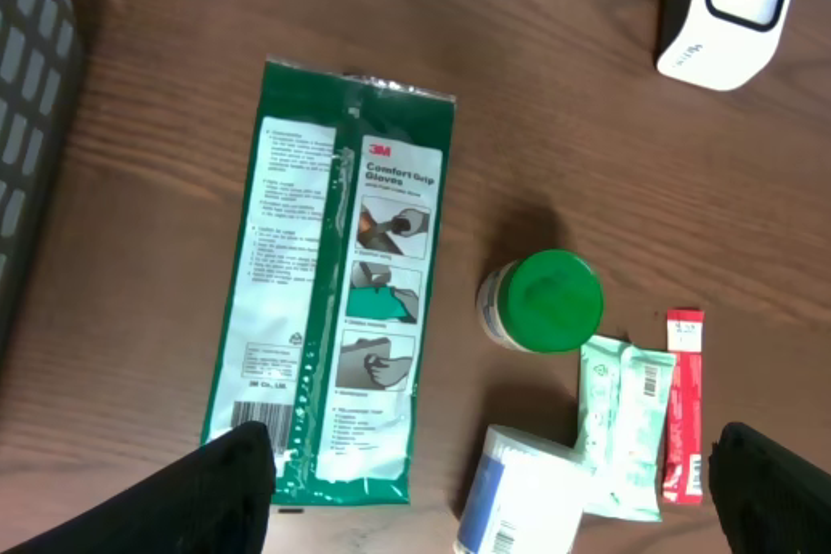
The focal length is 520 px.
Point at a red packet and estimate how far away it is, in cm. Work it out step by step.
Location: (682, 476)
Opposite edges: (682, 503), (684, 310)
Apparent span = √((684 - 682)² + (503 - 310)²) = 193 px
Physical span ≈ 15.7 cm
Distance from the camera = focal length × physical span / apparent span = 520 × 15.7 / 193 = 42.3 cm
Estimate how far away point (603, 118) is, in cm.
45.2
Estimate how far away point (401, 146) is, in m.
0.39
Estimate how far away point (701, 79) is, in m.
0.47
